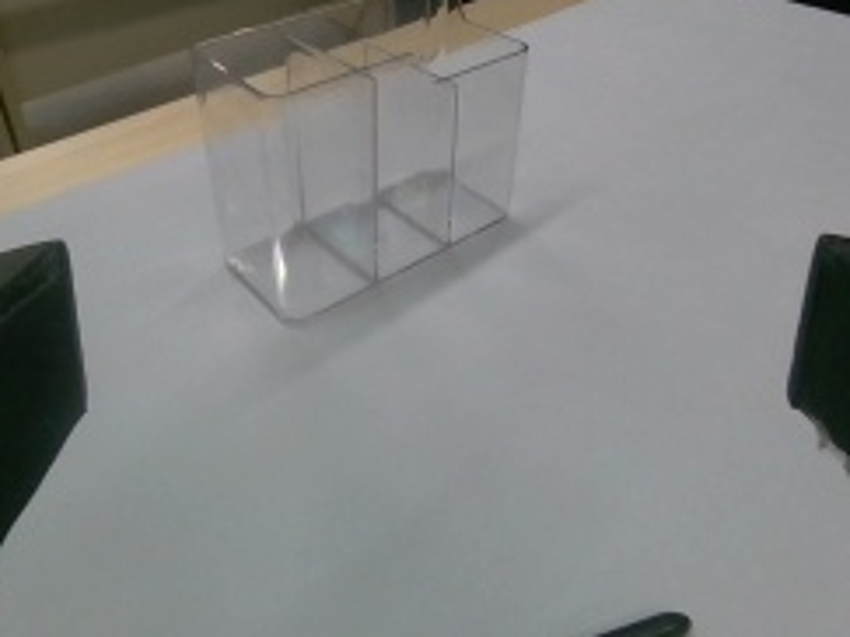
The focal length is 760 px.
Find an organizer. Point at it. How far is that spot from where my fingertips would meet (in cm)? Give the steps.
Where the fingertips would meet: at (430, 261), depth ≈ 11.2 cm
Organizer: at (358, 96), depth ≈ 26.5 cm
Ahead = object depth - fingertip depth = 26.5 - 11.2 = 15.3 cm
Right of the fingertips ≈ -1.1 cm
Down from the fingertips ≈ -4.8 cm
Total distance = sqrt(ahead^2 + right^2 + down^2) = sqrt(15.3^2 + (-1.1)^2 + (-4.8)^2) = 16.1 cm
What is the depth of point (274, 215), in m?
0.273
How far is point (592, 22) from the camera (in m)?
0.570
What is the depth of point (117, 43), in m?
1.509
